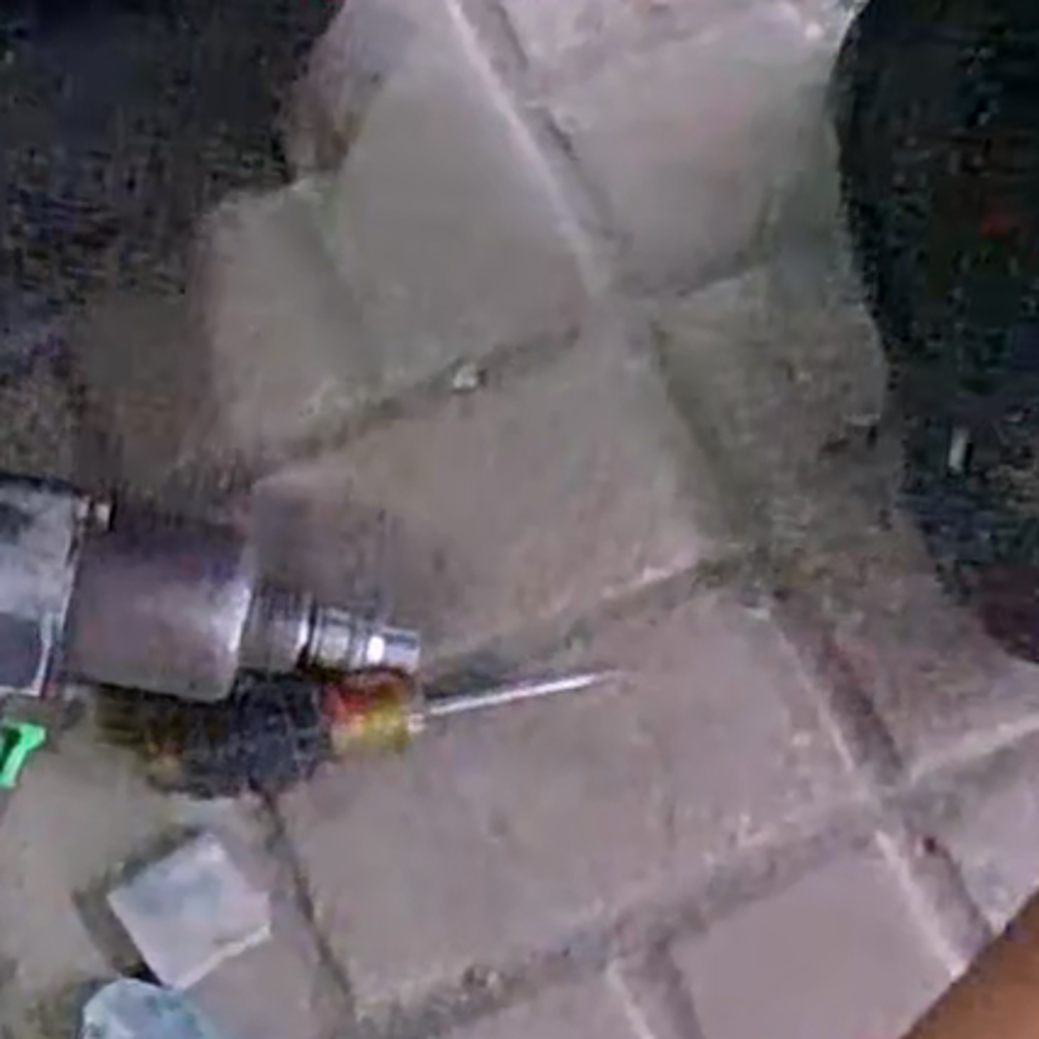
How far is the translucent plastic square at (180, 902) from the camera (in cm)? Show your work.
Edges: (135, 958), (258, 878)
True size ≈ 5.1 cm
Apparent size = sqrt((258 - 135)^2 + (958 - 878)^2) = 147 px
Focal length ≈ 1710 px
Depth = focal length * true size / apparent size = 1710 * 5.1 / 147 = 59.3 cm
